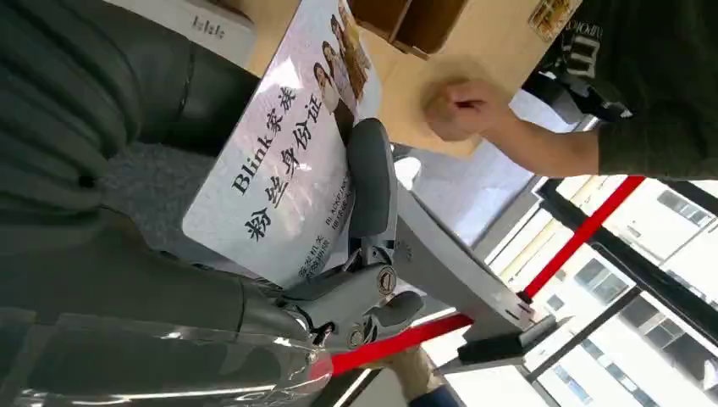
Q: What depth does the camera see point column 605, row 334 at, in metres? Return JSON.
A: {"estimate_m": 2.93}
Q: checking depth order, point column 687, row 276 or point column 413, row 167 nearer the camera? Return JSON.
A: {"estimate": "point column 413, row 167"}
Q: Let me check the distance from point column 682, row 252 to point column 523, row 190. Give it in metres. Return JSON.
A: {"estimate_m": 1.16}
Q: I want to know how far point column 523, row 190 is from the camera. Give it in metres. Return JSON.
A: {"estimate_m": 3.20}
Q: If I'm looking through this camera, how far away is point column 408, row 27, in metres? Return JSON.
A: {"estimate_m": 0.26}
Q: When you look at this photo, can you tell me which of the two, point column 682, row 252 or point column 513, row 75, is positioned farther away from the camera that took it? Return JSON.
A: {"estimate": "point column 682, row 252"}
